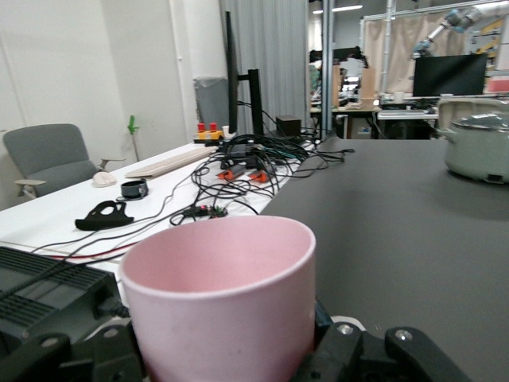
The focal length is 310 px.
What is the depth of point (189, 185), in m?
0.958
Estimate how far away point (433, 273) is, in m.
0.445
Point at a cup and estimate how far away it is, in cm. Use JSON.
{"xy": [223, 306], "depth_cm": 8.5}
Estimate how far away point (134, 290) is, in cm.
9.2
